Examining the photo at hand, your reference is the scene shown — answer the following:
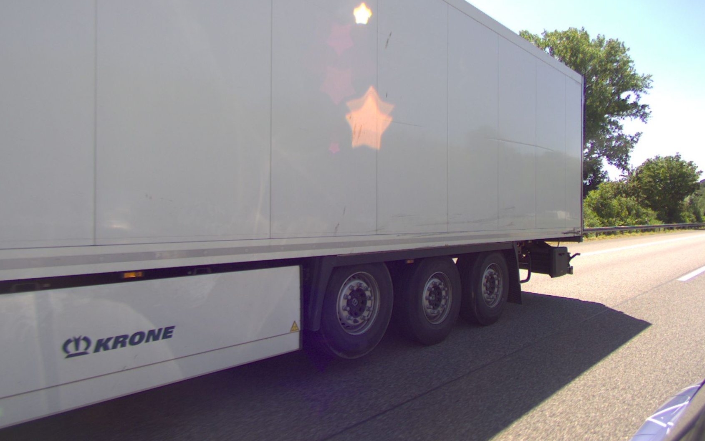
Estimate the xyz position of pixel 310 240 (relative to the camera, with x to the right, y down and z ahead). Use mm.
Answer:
(-346, 154, 3376)

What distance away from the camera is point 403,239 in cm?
425

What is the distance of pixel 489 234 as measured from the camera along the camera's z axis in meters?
5.46

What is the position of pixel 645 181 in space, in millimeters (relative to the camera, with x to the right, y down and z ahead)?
(32489, -4175, 48021)

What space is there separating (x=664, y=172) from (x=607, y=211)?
2381 centimetres

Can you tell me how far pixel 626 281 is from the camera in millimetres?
9617

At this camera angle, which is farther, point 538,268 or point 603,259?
point 603,259

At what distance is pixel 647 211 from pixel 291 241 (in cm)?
5433

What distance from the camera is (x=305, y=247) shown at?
3.41m

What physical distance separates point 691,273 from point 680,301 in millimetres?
4614

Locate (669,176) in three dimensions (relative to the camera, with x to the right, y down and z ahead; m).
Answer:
(39.12, -5.26, 53.67)

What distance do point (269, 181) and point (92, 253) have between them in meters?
1.33

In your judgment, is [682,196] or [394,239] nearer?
[394,239]

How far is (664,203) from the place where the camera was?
55140mm

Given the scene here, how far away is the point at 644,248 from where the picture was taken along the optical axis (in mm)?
18822

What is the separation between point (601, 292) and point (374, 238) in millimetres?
6353

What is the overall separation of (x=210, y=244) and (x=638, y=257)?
16.1 metres

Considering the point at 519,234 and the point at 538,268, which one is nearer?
the point at 519,234

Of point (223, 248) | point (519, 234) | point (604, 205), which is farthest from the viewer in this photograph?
point (604, 205)

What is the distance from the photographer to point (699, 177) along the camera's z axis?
53.0m

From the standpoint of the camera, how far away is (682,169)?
54.0 metres

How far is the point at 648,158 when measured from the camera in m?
55.9

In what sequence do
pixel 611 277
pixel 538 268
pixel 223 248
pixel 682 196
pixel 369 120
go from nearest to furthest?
1. pixel 223 248
2. pixel 369 120
3. pixel 538 268
4. pixel 611 277
5. pixel 682 196
